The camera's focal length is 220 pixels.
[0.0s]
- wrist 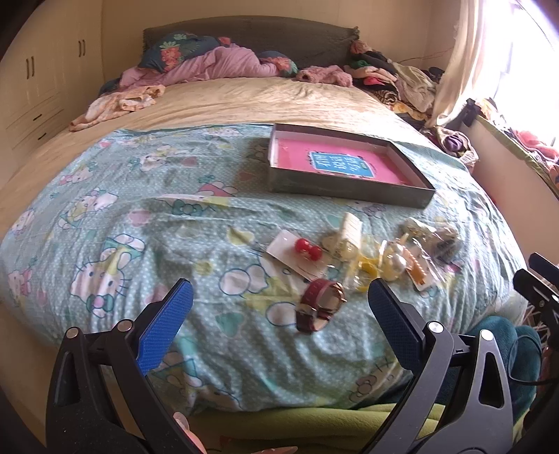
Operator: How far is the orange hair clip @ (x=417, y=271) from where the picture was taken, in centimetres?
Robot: 22.0
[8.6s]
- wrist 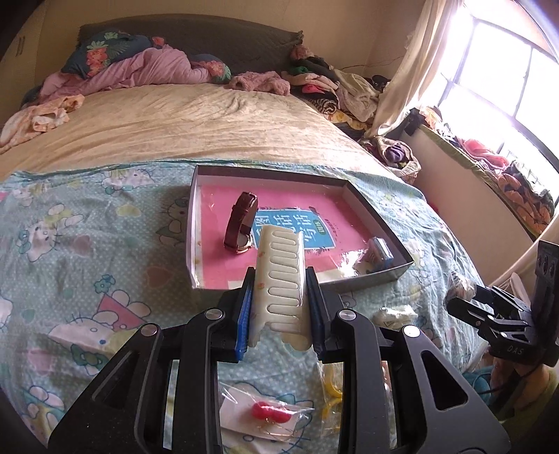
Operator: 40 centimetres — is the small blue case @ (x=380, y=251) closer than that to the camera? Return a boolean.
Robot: true
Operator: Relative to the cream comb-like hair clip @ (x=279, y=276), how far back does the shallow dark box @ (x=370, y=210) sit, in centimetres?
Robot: 26.4
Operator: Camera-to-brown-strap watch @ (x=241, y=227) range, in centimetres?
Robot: 23.5
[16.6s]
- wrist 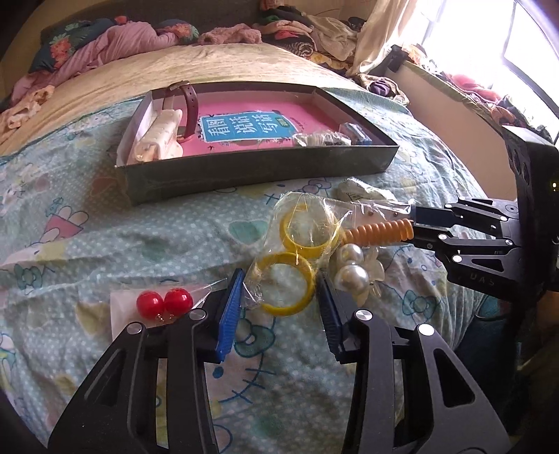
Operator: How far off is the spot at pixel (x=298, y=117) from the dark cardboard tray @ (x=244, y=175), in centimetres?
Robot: 18.1
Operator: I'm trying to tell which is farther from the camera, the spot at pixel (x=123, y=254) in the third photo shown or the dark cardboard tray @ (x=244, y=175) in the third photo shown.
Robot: dark cardboard tray @ (x=244, y=175) in the third photo shown
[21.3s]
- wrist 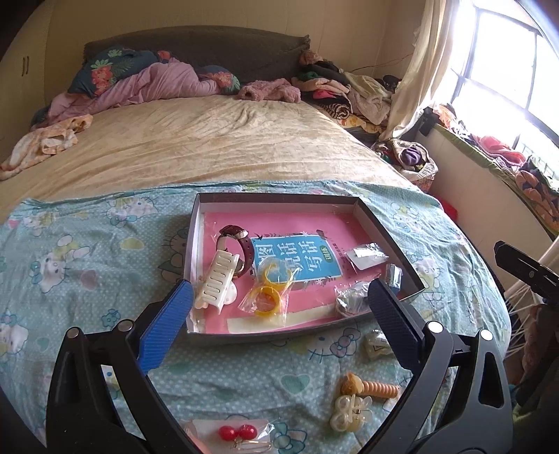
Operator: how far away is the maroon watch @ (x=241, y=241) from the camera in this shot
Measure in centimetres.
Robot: 21.4
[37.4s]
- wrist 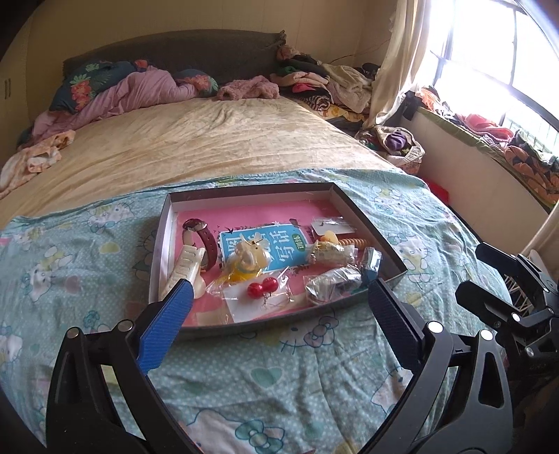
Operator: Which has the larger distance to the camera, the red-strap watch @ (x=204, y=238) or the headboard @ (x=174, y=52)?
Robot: headboard
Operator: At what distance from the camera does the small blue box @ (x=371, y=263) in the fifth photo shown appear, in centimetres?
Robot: 25.1
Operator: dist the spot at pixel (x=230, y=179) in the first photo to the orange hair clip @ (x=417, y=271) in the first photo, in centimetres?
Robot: 30.2
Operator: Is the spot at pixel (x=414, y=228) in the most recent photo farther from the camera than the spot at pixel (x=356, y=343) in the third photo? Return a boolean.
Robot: true
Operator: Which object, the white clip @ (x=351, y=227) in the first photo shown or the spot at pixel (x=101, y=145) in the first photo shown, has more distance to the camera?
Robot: spot at pixel (x=101, y=145) in the first photo shown
